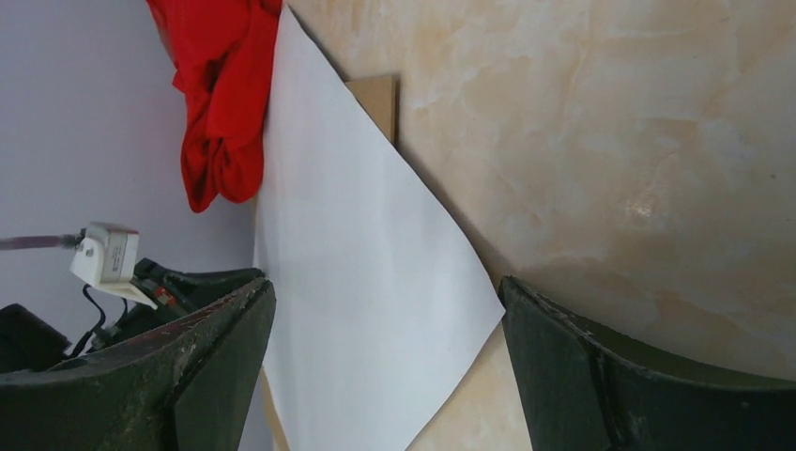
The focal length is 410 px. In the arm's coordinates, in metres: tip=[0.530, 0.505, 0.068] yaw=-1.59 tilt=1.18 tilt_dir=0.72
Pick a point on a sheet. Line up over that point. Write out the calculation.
Sheet: pixel (390, 310)
Where the gripper would land: (460, 273)
Offset right in the picture ≈ -0.058 m
Offset up in the picture ≈ -0.032 m
Picture right, in the arm's axes = (cos(yaw), sin(yaw)) = (cos(-1.59), sin(-1.59)) = (-0.019, -1.000)
Picture up, in the arm's axes = (-sin(yaw), cos(yaw)) = (1.000, -0.019)
Move = offset right × picture right + offset up × picture up = -0.058 × (-0.019, -1.000) + (-0.032) × (1.000, -0.019) = (-0.031, 0.059) m
Goal = tip + move = (0.530, 0.505) + (-0.031, 0.059) = (0.499, 0.564) m
Distance to move = √((-0.031)² + 0.059²) = 0.067 m
Lined up before the move (within 0.02 m)? 0.067 ≥ 0.02, so no
